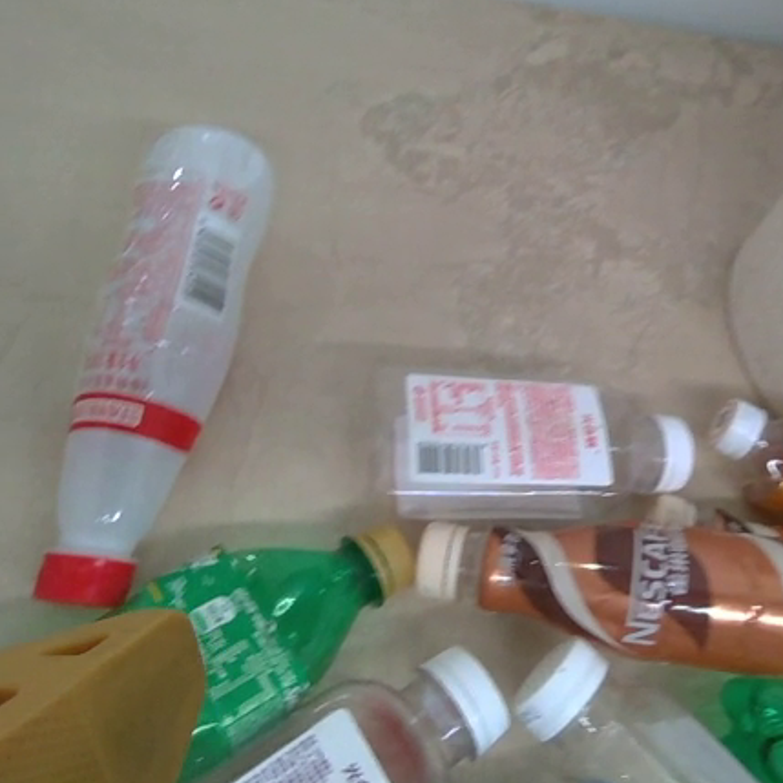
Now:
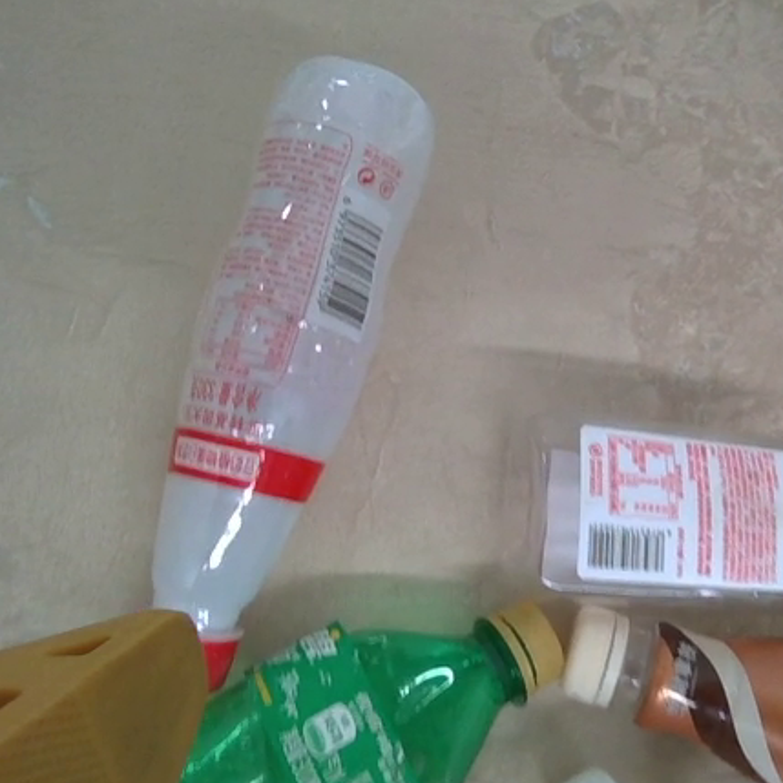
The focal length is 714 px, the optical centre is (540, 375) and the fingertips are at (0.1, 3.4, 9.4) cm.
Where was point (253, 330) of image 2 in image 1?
[131, 313]
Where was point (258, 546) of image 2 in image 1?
[147, 483]
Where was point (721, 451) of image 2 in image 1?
[525, 387]
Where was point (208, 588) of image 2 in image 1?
[106, 520]
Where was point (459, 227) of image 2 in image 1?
[309, 258]
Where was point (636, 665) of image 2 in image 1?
[472, 559]
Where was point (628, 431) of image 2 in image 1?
[447, 376]
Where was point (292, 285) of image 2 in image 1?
[161, 280]
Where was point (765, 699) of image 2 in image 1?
[577, 566]
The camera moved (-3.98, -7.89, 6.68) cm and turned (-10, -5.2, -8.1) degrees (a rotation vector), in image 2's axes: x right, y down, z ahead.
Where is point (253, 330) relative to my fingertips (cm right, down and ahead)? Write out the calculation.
Same point in image 1: (131, 313)
Lens distortion: small
Corrected for the turn = (131, 313) rotated by (10, 5.2, 8.1) degrees = (221, 138)
Disparity in y = 138 - 330 = -192 px
Pixels from centre = 138 - 375 = -237 px
Depth = (focal length * move down - pixels from centre * move ahead) / disparity = (714 * (-7.89) - (-237) * 6.68) / (-192) = (-5633.46 - (-1583.16)) / (-192) = -4050.3 / (-192) = 21.1 cm
Right of the camera = (x - centre x) * depth / focal length = (253 - 540) * 21.1 / 714 = -8.5 cm
Down from the camera = (y - centre y) * depth / focal length = (330 - 375) * 21.1 / 714 = -1.3 cm
From the fingertips = (right, down, depth) - fingertips = (-8.5, -1.3, 21.1) - (0.1, 3.4, 9.4) = (-8.6, -4.7, 11.7) cm
If I closed now, would that point be between the fingertips? no
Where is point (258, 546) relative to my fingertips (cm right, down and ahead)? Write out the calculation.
Same point in image 1: (147, 483)
Lens distortion: small
Corrected for the turn = (147, 483) rotated by (10, 5.2, 8.1) degrees = (227, 307)
Disparity in y = 307 - 546 = -239 px
Pixels from centre = 307 - 375 = -68 px
Depth = (focal length * move down - pixels from centre * move ahead) / disparity = (714 * (-7.89) - (-68) * 6.68) / (-239) = (-5633.46 - (-454.24)) / (-239) = -5179.22 / (-239) = 21.7 cm
Right of the camera = (x - centre x) * depth / focal length = (258 - 540) * 21.7 / 714 = -8.6 cm
Down from the camera = (y - centre y) * depth / focal length = (546 - 375) * 21.7 / 714 = 5.2 cm
From the fingertips = (right, down, depth) - fingertips = (-8.6, 5.2, 21.7) - (0.1, 3.4, 9.4) = (-8.7, 1.8, 12.3) cm
If I closed now, would that point be between the fingertips? no
